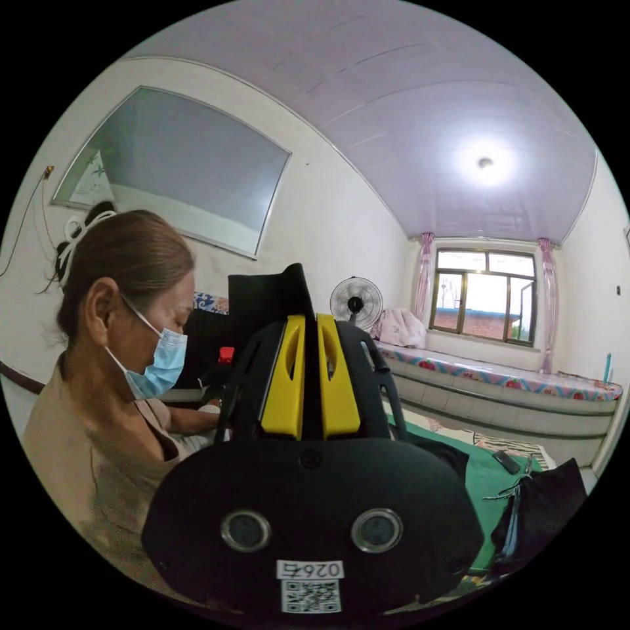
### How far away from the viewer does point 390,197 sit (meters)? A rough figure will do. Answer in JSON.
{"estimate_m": 3.2}

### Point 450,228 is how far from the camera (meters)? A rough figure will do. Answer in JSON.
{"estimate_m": 3.5}

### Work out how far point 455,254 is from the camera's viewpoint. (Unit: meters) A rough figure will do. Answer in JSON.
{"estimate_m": 3.9}

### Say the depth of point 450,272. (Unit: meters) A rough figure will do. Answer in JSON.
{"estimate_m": 4.0}

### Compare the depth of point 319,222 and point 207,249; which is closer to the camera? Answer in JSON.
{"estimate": "point 207,249"}

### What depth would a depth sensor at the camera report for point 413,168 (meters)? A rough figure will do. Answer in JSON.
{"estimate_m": 2.3}

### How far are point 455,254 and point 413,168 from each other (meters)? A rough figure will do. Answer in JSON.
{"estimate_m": 2.7}

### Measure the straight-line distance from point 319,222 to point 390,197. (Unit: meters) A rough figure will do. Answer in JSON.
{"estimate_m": 2.1}

